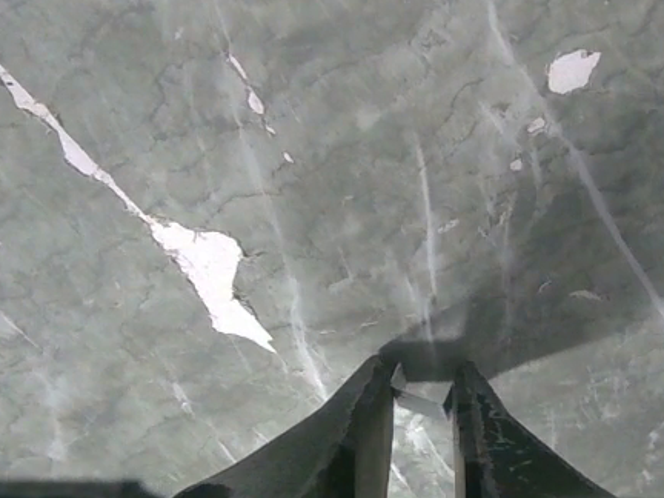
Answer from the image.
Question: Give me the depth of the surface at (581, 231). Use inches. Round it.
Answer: That's 5 inches.

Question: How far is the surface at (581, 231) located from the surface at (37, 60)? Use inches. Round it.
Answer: Roughly 4 inches.

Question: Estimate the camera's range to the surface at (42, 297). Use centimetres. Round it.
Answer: It's about 16 centimetres away.

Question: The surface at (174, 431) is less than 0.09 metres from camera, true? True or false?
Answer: False

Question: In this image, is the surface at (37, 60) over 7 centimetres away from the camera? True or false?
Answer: True

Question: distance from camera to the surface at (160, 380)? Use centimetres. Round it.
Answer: The surface at (160, 380) sits about 17 centimetres away.

